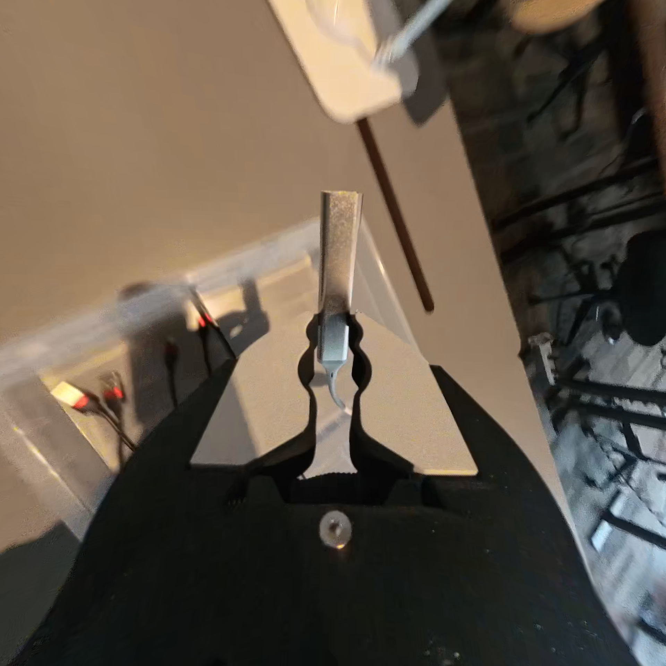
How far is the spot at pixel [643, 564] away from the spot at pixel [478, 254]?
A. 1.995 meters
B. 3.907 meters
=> B. 3.907 meters
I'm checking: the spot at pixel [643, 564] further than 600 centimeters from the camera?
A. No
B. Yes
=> A. No
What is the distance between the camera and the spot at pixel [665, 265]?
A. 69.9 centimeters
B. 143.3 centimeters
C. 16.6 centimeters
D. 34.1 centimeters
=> B. 143.3 centimeters
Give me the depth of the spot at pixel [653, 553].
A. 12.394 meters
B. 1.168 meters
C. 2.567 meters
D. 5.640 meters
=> C. 2.567 meters
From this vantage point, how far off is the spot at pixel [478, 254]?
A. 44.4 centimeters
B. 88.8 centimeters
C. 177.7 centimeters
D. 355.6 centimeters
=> A. 44.4 centimeters
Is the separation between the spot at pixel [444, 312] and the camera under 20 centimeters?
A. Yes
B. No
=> B. No
